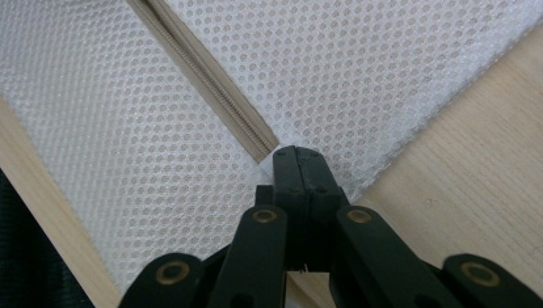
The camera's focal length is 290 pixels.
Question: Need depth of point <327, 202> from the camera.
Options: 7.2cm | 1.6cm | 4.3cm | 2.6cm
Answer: 7.2cm

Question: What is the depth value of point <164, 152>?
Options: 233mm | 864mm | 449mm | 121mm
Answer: 121mm

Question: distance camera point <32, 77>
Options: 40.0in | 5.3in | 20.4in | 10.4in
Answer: 5.3in

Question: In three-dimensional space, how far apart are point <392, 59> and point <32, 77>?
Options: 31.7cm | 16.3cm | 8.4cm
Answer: 16.3cm

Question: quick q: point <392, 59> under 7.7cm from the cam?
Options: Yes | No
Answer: No

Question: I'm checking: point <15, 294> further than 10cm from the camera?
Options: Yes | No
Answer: Yes

